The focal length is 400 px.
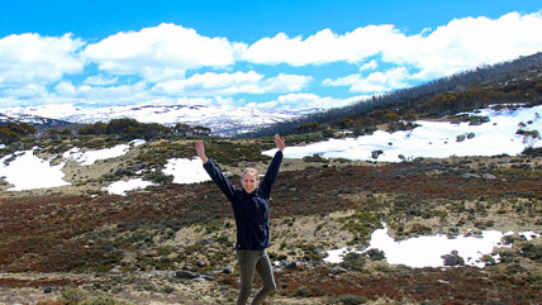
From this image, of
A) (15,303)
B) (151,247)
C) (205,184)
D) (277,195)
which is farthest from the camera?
(205,184)

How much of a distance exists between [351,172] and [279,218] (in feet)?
50.5

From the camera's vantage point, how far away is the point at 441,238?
2538 cm

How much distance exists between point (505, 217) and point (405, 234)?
6.88 meters

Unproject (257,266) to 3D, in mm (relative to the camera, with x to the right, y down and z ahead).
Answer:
(-178, 1437, 5041)

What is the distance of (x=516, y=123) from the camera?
70.1 metres

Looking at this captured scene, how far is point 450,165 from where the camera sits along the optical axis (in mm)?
46944

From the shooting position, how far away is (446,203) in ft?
101

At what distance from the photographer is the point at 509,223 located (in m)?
26.4

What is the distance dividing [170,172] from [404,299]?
1523 inches

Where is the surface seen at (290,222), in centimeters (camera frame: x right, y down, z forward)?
(137, 515, 2969)

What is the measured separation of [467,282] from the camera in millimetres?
19866

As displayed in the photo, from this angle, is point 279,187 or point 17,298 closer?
point 17,298

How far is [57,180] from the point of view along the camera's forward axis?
53.3 meters

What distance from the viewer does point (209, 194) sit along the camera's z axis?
132ft

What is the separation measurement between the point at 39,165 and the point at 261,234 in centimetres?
6573

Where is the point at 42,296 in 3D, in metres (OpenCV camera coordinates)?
(-9.19, 5.81, 15.51)

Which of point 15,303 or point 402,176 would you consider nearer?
point 15,303

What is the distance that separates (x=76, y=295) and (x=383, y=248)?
57.2ft

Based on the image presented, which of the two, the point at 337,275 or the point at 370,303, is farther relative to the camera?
the point at 337,275

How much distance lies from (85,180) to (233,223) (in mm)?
30796

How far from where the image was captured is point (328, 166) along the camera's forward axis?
49.7 meters

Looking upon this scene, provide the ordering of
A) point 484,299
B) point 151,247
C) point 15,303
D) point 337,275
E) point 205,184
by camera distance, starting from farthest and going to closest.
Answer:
point 205,184
point 151,247
point 337,275
point 484,299
point 15,303
